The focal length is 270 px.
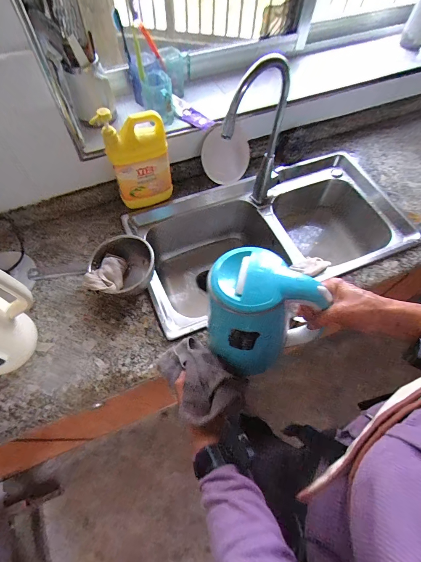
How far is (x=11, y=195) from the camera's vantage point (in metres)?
0.751

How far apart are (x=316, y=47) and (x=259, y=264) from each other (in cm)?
105.9

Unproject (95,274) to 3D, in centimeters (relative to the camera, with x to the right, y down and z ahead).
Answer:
(-27.0, -0.6, 62.5)

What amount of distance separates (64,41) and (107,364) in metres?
0.729

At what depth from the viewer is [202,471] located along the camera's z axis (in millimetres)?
358

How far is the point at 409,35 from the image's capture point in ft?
3.869

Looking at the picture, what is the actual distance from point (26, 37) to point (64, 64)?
6.78 inches

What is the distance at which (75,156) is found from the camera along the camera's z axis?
0.740 meters

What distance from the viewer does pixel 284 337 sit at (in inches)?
19.33

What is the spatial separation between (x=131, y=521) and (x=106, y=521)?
0.347ft

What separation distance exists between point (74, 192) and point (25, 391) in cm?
55.4

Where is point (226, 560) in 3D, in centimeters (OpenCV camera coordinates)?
(1.8, 31.5, 25.8)

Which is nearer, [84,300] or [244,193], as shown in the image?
[84,300]

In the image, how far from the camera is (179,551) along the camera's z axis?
0.901 m

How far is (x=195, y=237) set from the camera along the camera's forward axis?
3.107 feet

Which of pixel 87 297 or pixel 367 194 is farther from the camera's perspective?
pixel 367 194

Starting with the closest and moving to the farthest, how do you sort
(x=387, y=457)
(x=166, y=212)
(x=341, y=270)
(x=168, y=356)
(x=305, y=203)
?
(x=387, y=457)
(x=168, y=356)
(x=341, y=270)
(x=166, y=212)
(x=305, y=203)

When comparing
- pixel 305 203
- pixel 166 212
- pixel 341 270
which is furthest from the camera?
pixel 305 203

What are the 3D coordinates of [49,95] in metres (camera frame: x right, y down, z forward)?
(-0.352, -0.388, 0.637)

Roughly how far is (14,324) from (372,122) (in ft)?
4.199

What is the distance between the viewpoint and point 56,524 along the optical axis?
966mm

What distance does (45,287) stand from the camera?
676 millimetres

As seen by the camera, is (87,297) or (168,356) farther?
(87,297)
